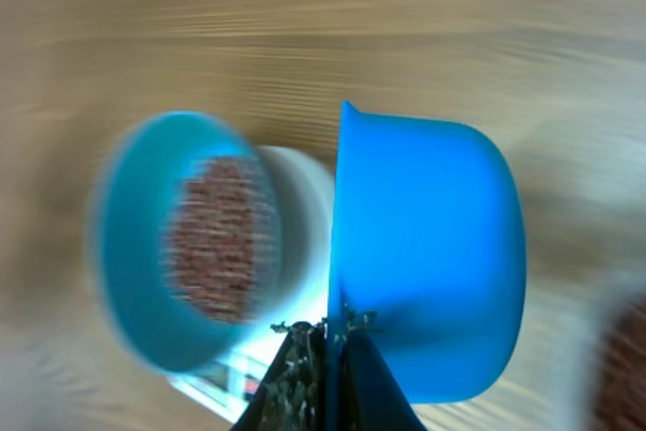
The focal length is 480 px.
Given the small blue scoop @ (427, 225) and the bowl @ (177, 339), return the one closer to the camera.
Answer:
the small blue scoop
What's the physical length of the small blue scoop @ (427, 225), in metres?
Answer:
0.069 metres
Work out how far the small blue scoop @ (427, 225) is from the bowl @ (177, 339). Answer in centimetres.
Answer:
28.6 centimetres
